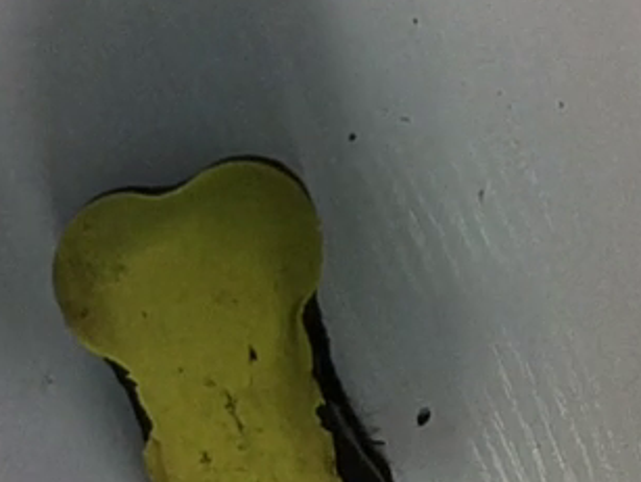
Am I right that the point at (203, 353) is closer to the camera than the point at (351, 230), or not? (yes/no)
Yes
I'd like to know the distance between the point at (111, 330) and the yellow bone-shaped eraser at (218, 401). Measure in centimetres. Use a full sentence.
The Euclidean distance from the point at (111, 330) to the yellow bone-shaped eraser at (218, 401) measures 1.8 cm.
How long would a straight line from the point at (351, 230) to the point at (633, 299) be? Measure in centimetres. Use a full sentence.
The actual distance between the point at (351, 230) and the point at (633, 299) is close to 5.5 cm.
the depth at the point at (554, 249)? Measure in centimetres. Use a full sentence.
The point at (554, 249) appears at a camera distance of 12.2 cm.
Estimate how far the point at (383, 90) lies from the point at (554, 249) in the physical scene. Measure in centimetres. Use a full sentence.
The actual distance between the point at (554, 249) and the point at (383, 90) is close to 4.1 cm.
How much is the distance from the point at (203, 353) to the point at (293, 274)? Measure in centimetres. Use a full sentence.
The segment joining the point at (203, 353) and the point at (293, 274) has a length of 1.6 cm.
Estimate how far from the lens the yellow bone-shaped eraser at (218, 401) is. Measure in centimetres. Use a full sentence.
The depth of the yellow bone-shaped eraser at (218, 401) is 9.8 cm.
Estimate the camera's range to the point at (633, 299). Measure in centimetres. Use a full sentence.
The image puts the point at (633, 299) at a depth of 12.5 cm.
